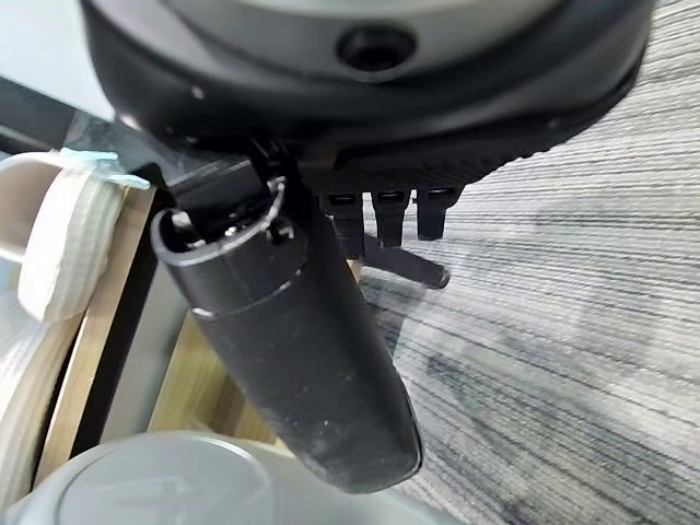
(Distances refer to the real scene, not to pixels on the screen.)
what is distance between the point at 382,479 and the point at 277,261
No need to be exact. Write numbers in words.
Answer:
sixty-eight millimetres
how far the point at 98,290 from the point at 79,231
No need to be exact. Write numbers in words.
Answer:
fifty-two millimetres
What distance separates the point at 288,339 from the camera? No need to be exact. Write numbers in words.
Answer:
sixty-four millimetres
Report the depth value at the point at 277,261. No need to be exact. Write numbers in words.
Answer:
fifty-seven millimetres
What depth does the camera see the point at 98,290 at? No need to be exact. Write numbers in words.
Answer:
two hundred twenty-one millimetres
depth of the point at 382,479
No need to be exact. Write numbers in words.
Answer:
eighty-eight millimetres
